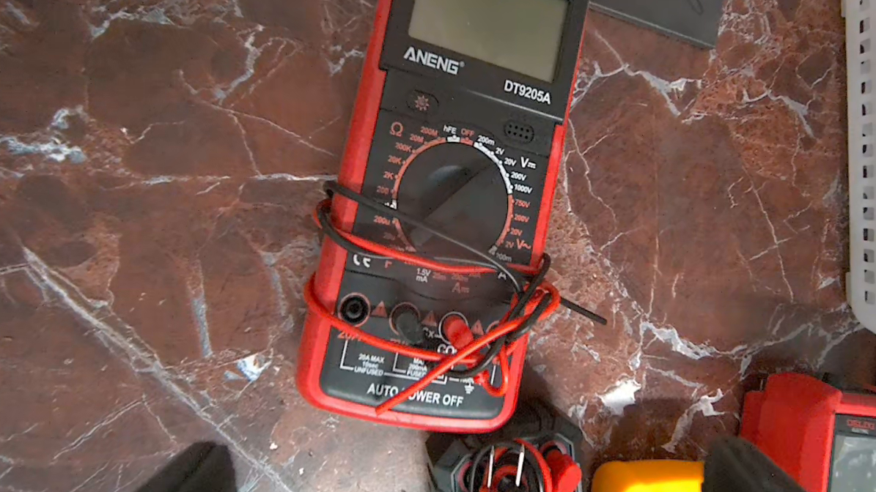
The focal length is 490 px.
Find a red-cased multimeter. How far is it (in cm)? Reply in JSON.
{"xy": [452, 151], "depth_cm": 19.1}
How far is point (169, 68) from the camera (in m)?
0.197
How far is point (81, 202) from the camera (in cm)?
18.9
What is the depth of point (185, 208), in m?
0.198
